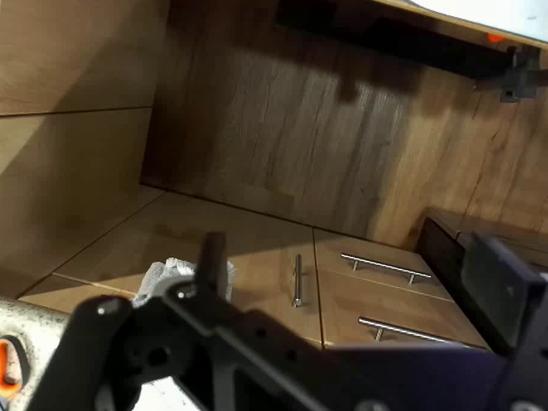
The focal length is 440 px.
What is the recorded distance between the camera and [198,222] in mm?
1064

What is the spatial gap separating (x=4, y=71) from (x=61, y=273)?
0.967ft

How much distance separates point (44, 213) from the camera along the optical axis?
0.74 meters

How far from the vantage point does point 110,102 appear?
2.952 feet

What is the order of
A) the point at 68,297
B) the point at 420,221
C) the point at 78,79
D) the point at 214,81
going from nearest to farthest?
1. the point at 68,297
2. the point at 78,79
3. the point at 214,81
4. the point at 420,221

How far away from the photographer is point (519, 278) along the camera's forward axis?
0.13m

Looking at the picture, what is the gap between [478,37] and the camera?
44.46 inches

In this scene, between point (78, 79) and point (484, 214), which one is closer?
point (78, 79)

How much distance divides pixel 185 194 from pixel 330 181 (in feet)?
1.40

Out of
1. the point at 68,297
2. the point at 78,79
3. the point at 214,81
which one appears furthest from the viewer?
the point at 214,81

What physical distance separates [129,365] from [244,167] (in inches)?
46.65

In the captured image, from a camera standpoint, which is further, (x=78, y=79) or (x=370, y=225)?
(x=370, y=225)

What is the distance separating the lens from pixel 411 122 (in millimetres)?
1231

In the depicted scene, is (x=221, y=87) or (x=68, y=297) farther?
(x=221, y=87)

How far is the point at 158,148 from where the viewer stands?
4.135ft

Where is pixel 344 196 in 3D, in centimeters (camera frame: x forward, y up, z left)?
(129.5, 2.6, -20.5)

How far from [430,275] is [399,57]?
0.58m

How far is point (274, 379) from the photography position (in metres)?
0.08

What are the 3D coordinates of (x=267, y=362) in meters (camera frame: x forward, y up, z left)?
(0.083, -0.029, 0.001)

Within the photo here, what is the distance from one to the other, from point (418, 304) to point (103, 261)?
587mm

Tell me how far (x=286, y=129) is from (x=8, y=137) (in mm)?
778

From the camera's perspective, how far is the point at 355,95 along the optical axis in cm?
121.9

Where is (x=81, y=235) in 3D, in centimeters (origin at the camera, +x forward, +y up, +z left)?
(82.7, -5.6, 36.3)
